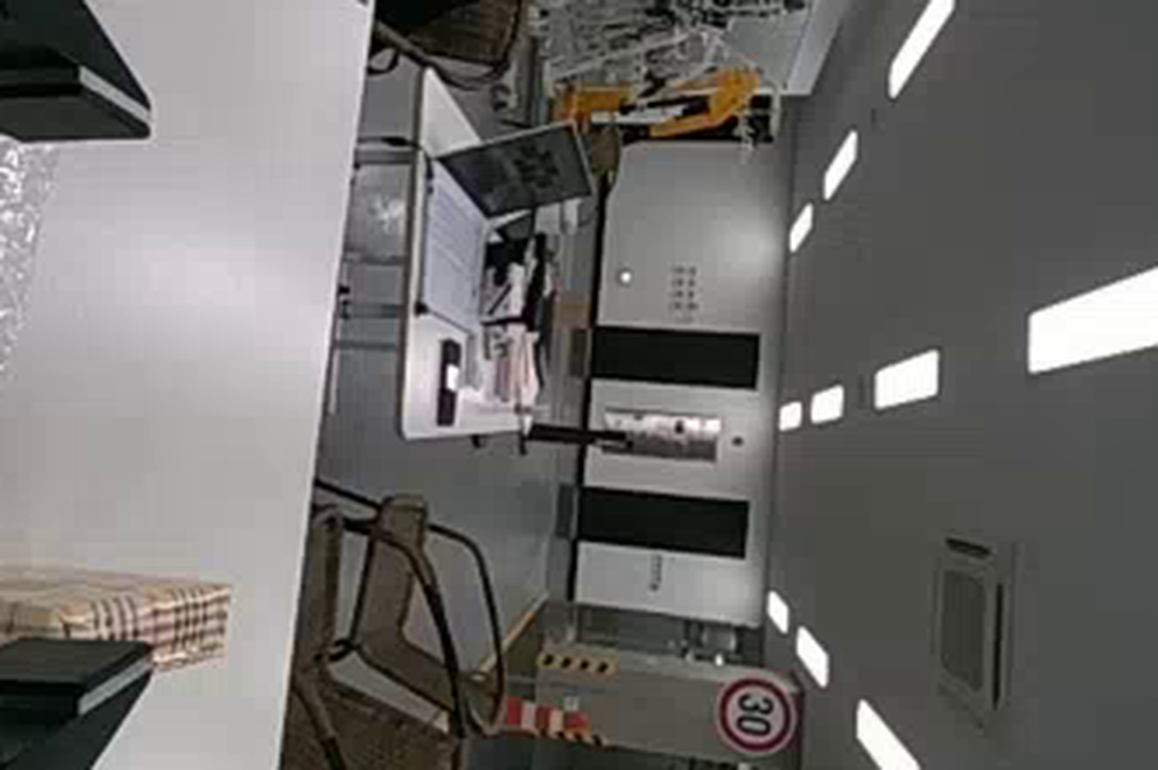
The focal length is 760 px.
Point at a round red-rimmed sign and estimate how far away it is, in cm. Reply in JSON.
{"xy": [753, 708], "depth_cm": 447.5}
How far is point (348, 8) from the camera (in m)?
0.643
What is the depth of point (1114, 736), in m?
2.632
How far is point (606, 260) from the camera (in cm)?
1012.3
